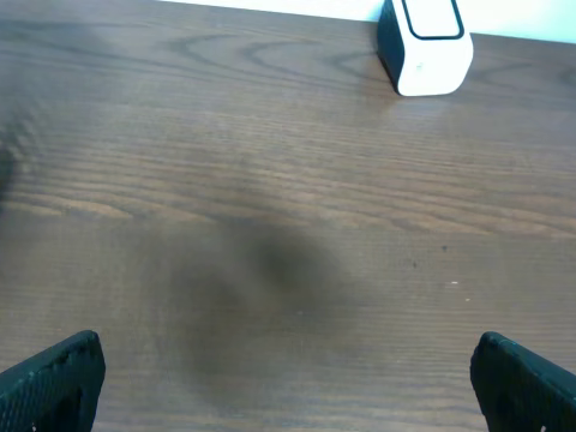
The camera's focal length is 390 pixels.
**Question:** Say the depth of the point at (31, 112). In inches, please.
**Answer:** 15.7 inches

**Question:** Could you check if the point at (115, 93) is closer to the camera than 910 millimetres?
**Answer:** Yes

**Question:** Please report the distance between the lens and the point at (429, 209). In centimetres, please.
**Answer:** 39.3 centimetres

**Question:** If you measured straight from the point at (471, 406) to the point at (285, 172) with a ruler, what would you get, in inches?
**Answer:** 10.2 inches

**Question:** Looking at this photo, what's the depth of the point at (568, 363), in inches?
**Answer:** 12.8 inches

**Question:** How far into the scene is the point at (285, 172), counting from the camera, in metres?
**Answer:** 0.396 metres

